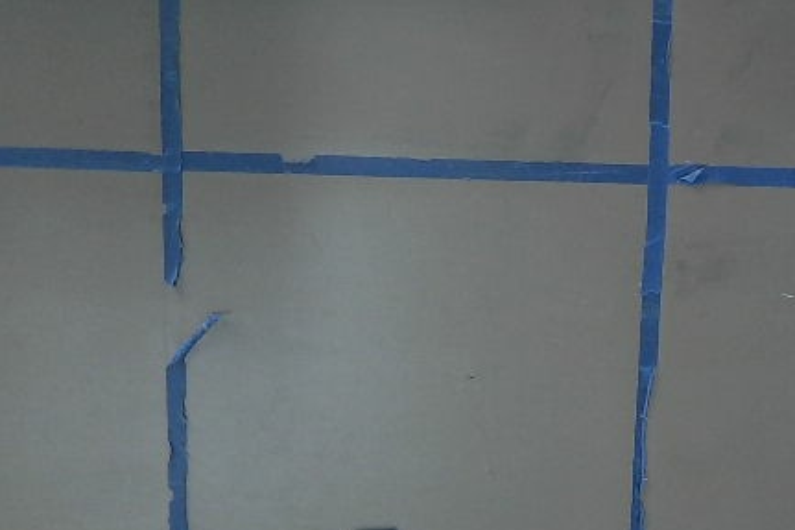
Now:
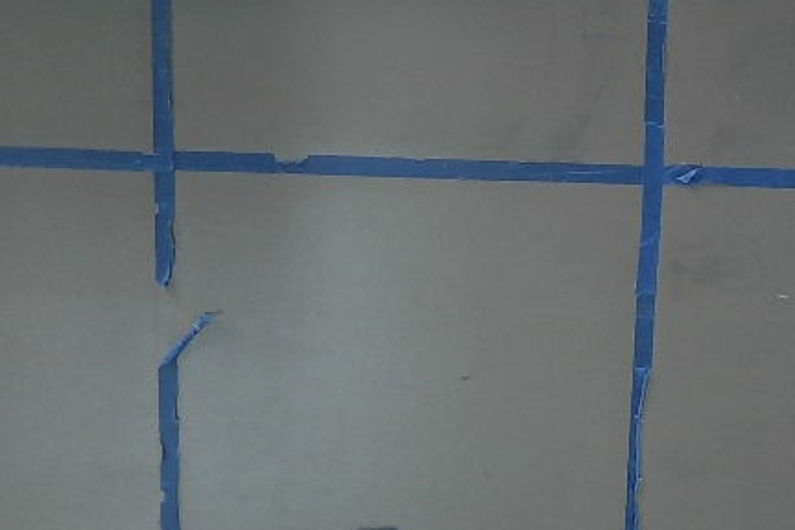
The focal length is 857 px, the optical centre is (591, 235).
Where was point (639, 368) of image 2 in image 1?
[644, 367]
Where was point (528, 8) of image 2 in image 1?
[533, 8]
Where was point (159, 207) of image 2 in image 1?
[167, 207]
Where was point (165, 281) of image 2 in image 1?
[173, 281]
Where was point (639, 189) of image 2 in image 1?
[644, 189]
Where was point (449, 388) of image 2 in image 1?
[455, 387]
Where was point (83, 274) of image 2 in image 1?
[92, 274]
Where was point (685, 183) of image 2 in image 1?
[690, 183]
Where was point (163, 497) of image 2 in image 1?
[171, 496]
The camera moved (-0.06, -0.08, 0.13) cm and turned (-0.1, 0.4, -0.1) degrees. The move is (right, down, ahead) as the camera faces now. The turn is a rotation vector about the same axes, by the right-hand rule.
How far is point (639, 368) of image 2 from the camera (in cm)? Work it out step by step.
In image 1: (644, 367)
Lens distortion: small
Corrected for the turn = (644, 367) rotated by (0.1, -0.4, 0.1) degrees = (638, 366)
Disparity in y = 366 - 368 = -2 px, too small to triangulate
Depth by eye ~ 45.1 cm
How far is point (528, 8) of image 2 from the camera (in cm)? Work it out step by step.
In image 1: (533, 8)
Lens distortion: small
Corrected for the turn = (533, 8) rotated by (0.1, -0.4, 0.1) degrees = (527, 6)
Disparity in y = 6 - 8 = -2 px, too small to triangulate
Depth by eye ~ 42.4 cm
